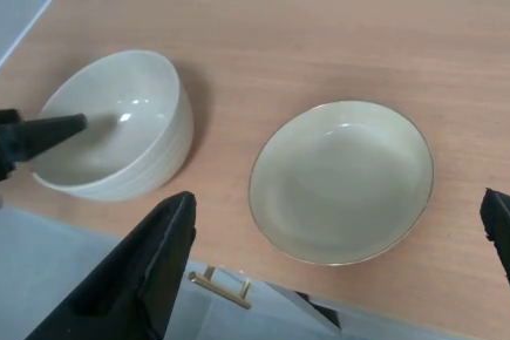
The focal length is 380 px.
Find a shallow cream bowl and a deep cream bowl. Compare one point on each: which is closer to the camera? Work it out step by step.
Shallow cream bowl: at (341, 177), depth ≈ 30.3 cm
Deep cream bowl: at (115, 117), depth ≈ 38.2 cm
Depths: 30.3 < 38.2
Closer to the camera: shallow cream bowl
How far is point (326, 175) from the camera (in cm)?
30.7
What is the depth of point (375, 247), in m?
0.27
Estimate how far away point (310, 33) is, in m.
0.40
